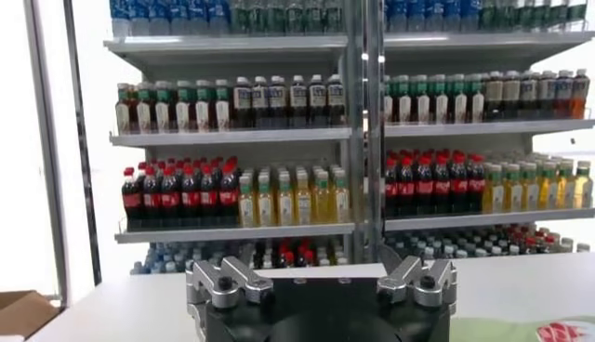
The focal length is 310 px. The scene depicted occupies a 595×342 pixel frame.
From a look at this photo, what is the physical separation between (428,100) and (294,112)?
518 mm

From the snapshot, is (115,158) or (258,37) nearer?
(258,37)

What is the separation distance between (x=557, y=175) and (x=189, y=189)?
1.45 m

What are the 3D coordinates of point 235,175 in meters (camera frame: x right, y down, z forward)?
(-0.239, -0.003, 1.187)

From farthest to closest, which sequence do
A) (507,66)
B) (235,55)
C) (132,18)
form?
(507,66) → (235,55) → (132,18)

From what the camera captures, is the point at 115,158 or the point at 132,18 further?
the point at 115,158

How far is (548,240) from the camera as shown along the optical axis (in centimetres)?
122.7

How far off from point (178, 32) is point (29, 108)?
122.0 cm

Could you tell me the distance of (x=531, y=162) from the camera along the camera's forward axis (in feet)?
4.10

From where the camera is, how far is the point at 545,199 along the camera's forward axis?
1.21 meters

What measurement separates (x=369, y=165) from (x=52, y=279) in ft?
6.60

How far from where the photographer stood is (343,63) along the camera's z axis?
1265 mm

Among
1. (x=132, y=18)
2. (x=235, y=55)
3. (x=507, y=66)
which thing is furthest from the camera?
(x=507, y=66)

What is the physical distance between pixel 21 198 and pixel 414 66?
7.481ft

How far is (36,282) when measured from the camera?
184.0cm

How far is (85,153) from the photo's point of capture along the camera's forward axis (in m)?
1.00

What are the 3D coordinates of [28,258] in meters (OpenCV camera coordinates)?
(-1.610, 0.496, 1.819)

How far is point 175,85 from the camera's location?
1150 mm

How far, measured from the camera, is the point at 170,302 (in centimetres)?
51.2

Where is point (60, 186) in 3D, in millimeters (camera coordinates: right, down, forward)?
(-1364, 60, 1752)

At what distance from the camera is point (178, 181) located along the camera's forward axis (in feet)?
3.75

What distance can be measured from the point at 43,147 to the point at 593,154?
310.4 cm

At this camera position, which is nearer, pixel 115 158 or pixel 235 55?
pixel 235 55
